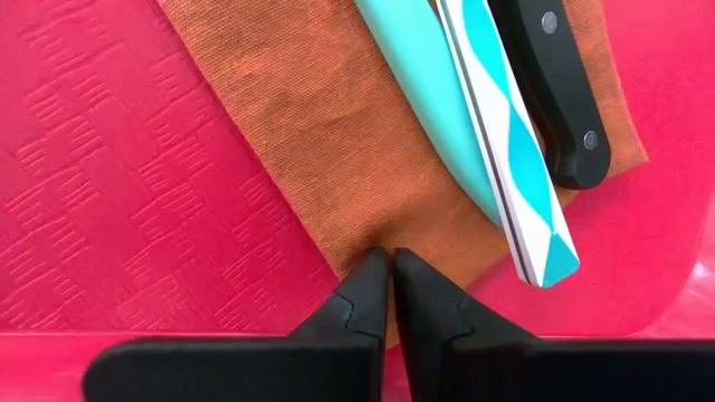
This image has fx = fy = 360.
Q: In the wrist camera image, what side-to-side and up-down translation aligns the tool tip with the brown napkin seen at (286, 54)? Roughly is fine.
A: The alignment correction needed for the brown napkin in the end effector's frame is 3 centimetres left and 6 centimetres up.
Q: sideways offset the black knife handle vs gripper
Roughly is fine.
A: The arm's lateral step to align the jaws with the black knife handle is 3 centimetres right.
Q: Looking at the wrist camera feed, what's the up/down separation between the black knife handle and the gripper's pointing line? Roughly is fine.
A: In the wrist camera image, the vertical offset of the black knife handle from the gripper's pointing line is 7 centimetres up.
